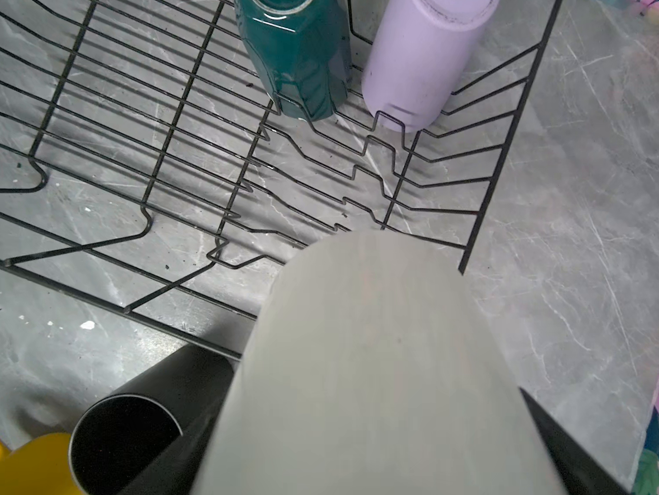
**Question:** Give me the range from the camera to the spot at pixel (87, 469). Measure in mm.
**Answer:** The spot at pixel (87, 469) sits about 250 mm away.

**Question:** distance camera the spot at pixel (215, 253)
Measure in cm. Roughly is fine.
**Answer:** The camera is 33 cm from the spot at pixel (215, 253).

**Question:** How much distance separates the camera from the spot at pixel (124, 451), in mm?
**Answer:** Roughly 278 mm.

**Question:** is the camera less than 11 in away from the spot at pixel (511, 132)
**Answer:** yes

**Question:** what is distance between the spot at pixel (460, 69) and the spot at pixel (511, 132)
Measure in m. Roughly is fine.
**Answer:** I get 0.06 m.

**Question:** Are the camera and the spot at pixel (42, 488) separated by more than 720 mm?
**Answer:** no

